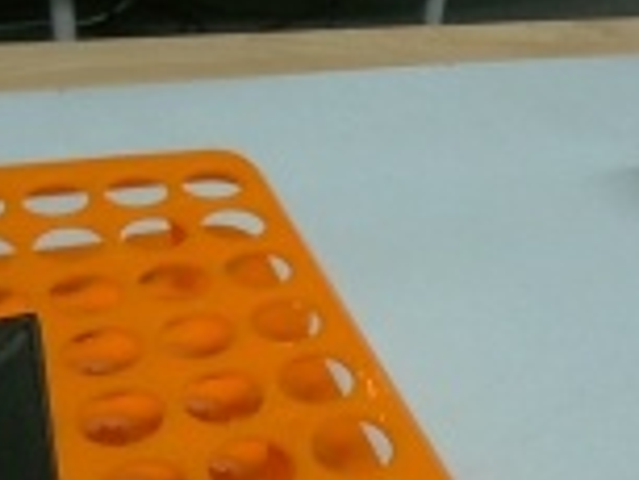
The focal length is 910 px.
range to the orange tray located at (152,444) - 0.191 m
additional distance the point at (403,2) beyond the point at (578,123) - 1.887 m
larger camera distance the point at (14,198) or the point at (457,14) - the point at (457,14)
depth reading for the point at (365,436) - 0.204 m
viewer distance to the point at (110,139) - 0.394 m
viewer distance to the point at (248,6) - 2.198 m
